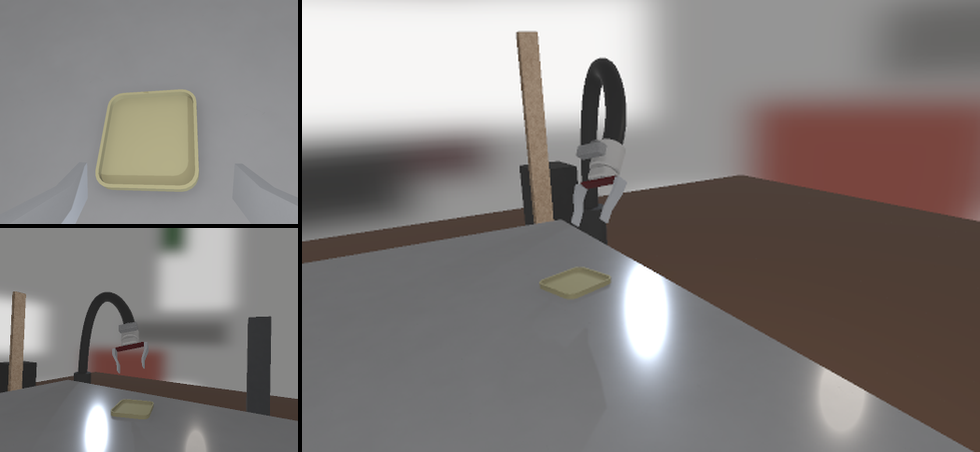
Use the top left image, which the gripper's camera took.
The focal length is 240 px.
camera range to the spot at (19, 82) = 353 millimeters
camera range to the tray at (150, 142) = 255 millimeters
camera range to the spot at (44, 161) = 274 millimeters
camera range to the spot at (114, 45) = 353 millimeters
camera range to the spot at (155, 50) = 330 millimeters
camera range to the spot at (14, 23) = 442 millimeters
